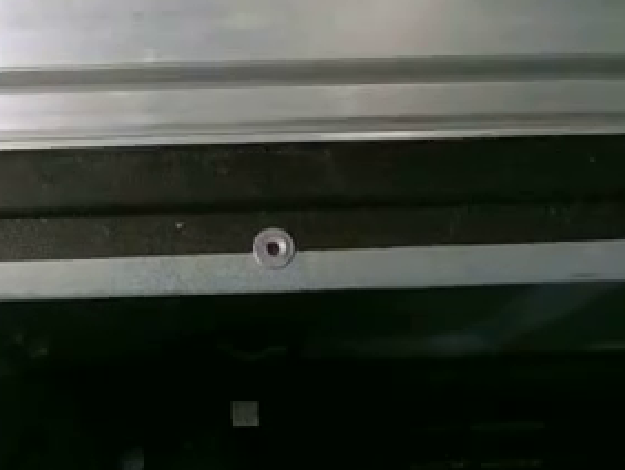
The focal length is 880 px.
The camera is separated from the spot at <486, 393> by 0.254 m.
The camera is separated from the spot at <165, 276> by 0.105 m.
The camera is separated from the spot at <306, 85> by 0.303 m.
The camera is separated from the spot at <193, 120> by 0.297 m.
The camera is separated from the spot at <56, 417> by 0.242 m.
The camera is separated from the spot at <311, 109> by 0.300 m.
